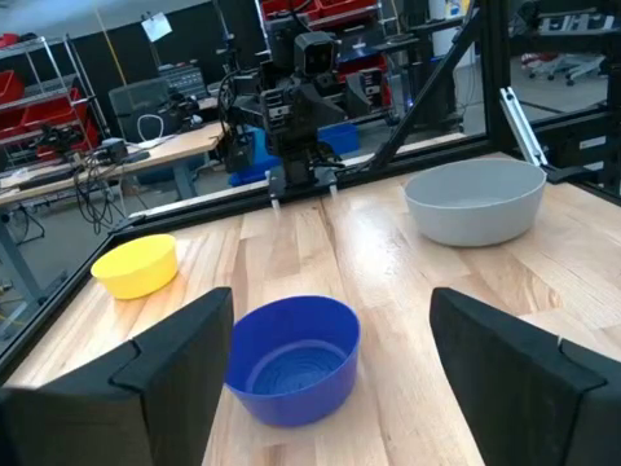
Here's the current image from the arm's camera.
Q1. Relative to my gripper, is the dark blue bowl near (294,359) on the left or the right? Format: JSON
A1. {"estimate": "left"}

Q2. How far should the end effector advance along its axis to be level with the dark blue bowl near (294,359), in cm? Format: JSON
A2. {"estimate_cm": 22.0}

